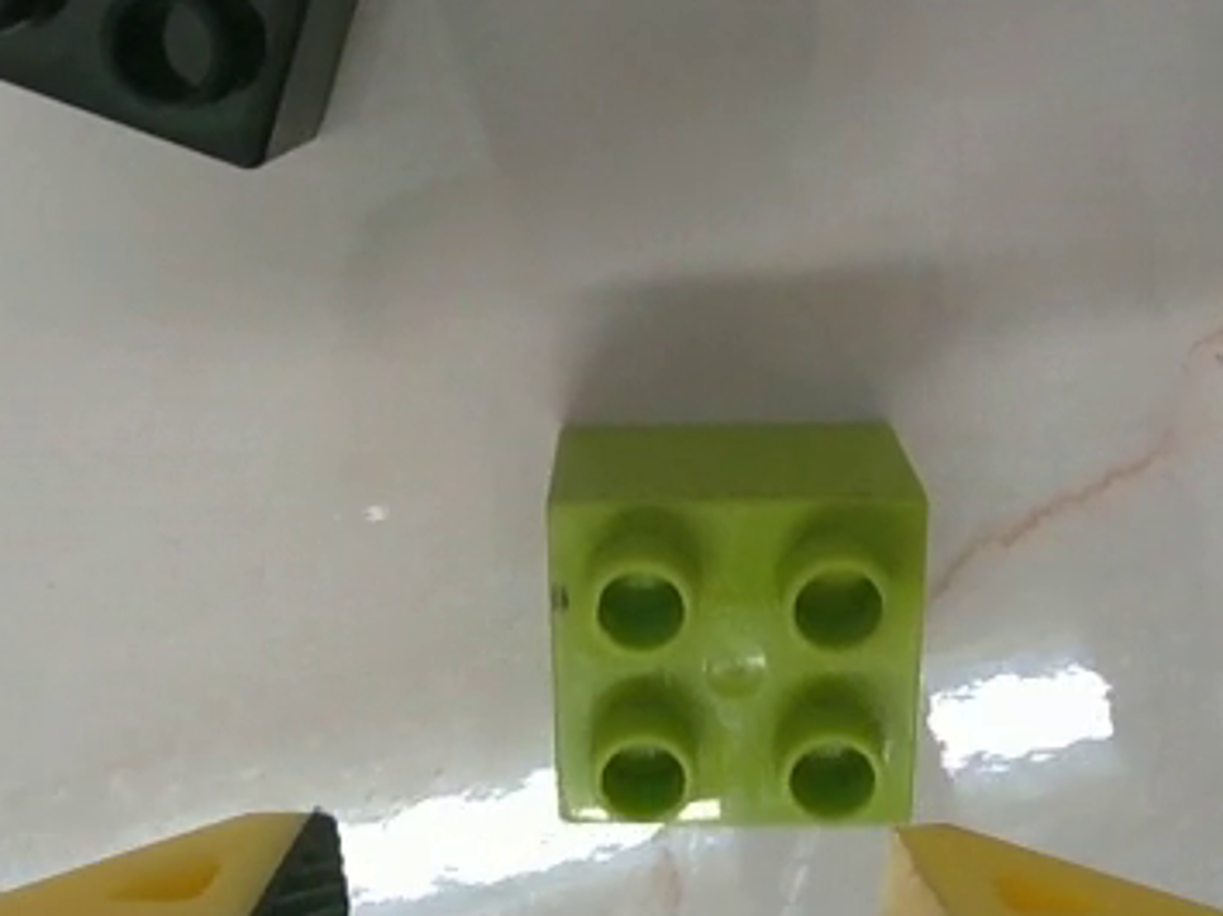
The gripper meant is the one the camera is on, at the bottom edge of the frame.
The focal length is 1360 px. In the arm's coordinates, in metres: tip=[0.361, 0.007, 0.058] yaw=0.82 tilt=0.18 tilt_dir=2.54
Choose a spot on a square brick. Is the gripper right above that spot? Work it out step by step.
Square brick: pixel (735, 614)
Going straight down, the gripper lands at: (614, 724)
Error right in the image ≈ 0.010 m
Error up in the image ≈ 0.010 m
Image right, in the arm's axes = (cos(yaw), sin(yaw)) = (cos(0.82), sin(0.82)) = (0.682, 0.731)
Image up, in the arm's axes = (-sin(yaw), cos(yaw)) = (-0.731, 0.682)
Move = error right × image right + error up × image up = 0.010 × (0.682, 0.731) + 0.010 × (-0.731, 0.682) = (0.000, 0.014) m
New position = tip + move = (0.361, 0.007) + (0.000, 0.014) = (0.361, 0.021) m
Distance to move = √(0.000² + 0.014²) = 0.014 m
Lined up (within 0.02 m)? 0.014 < 0.02, so yes
